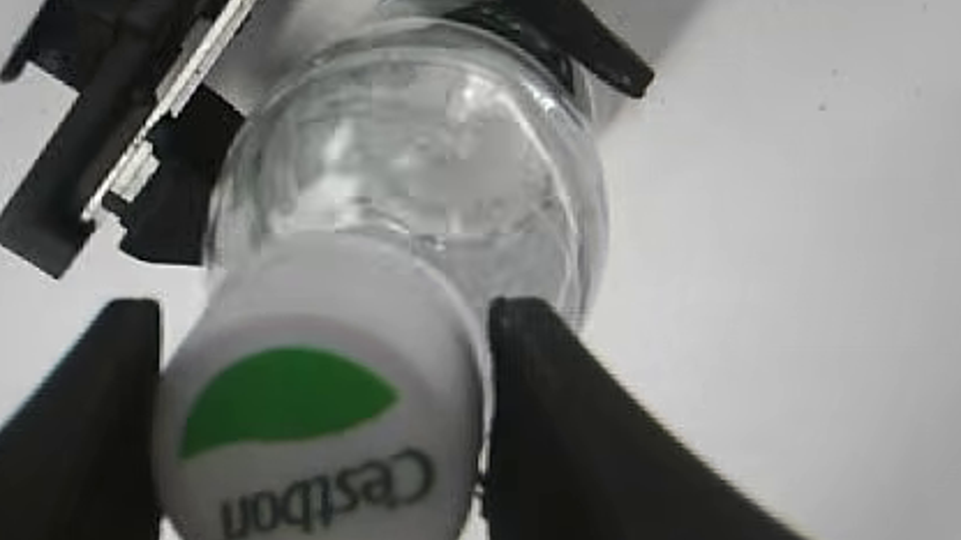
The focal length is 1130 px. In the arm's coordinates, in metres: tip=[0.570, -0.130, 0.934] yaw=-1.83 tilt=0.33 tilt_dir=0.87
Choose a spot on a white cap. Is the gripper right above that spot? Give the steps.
White cap: at (322, 398)
Where the gripper would land: (329, 391)
Offset right in the picture ≈ 0.005 m
Offset up in the picture ≈ 0.012 m
Picture right, in the arm's axes = (cos(yaw), sin(yaw)) = (cos(-1.83), sin(-1.83)) = (-0.256, -0.967)
Picture up, in the arm's axes = (-sin(yaw), cos(yaw)) = (0.967, -0.256)
Move = offset right × picture right + offset up × picture up = 0.005 × (-0.256, -0.967) + 0.012 × (0.967, -0.256) = (0.010, -0.008) m
Target = tip + move = (0.570, -0.130) + (0.010, -0.008) = (0.580, -0.138) m
Length of the move = √(0.010² + (-0.008)²) = 0.013 m
Lined up (within 0.02 m)? 0.013 < 0.02, so yes
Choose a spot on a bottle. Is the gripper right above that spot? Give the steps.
Bottle: at (414, 183)
Where the gripper would land: (329, 391)
Offset right in the picture ≈ 0.004 m
Offset up in the picture ≈ 0.016 m
Picture right, in the arm's axes = (cos(yaw), sin(yaw)) = (cos(-1.83), sin(-1.83)) = (-0.256, -0.967)
Picture up, in the arm's axes = (-sin(yaw), cos(yaw)) = (0.967, -0.256)
Move = offset right × picture right + offset up × picture up = 0.004 × (-0.256, -0.967) + 0.016 × (0.967, -0.256) = (0.014, -0.008) m
Target = tip + move = (0.570, -0.130) + (0.014, -0.008) = (0.584, -0.138) m
Length of the move = √(0.014² + (-0.008)²) = 0.016 m
Lined up (within 0.02 m)? 0.016 < 0.02, so yes
